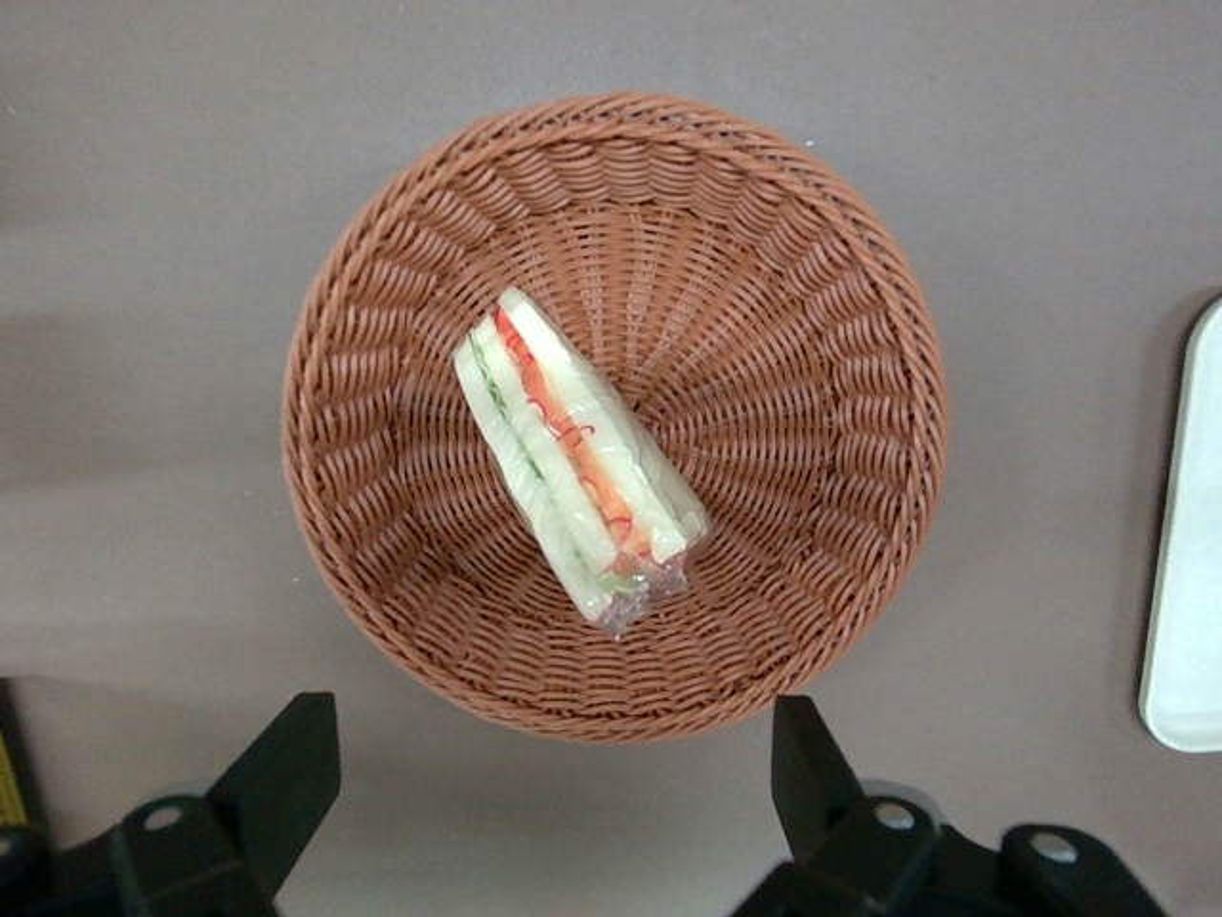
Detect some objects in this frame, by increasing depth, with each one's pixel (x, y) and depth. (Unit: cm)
wrapped sandwich: [610, 514]; 26.7 cm
brown wicker basket: [753, 310]; 35.3 cm

